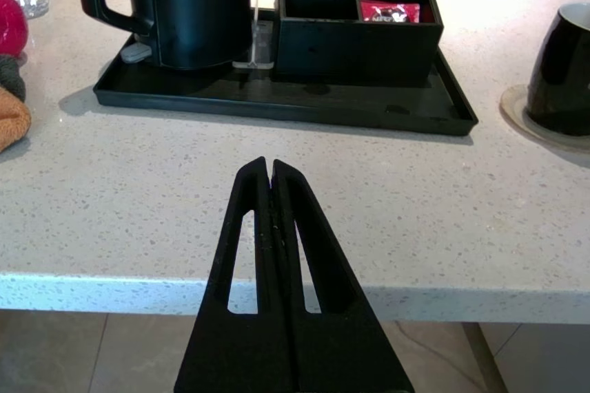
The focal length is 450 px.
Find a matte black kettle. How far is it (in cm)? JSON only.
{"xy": [189, 19], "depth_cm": 44.5}
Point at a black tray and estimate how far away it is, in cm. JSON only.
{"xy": [424, 107], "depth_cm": 44.5}
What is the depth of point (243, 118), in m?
0.432
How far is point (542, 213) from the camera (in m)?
0.341
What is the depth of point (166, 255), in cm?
30.4
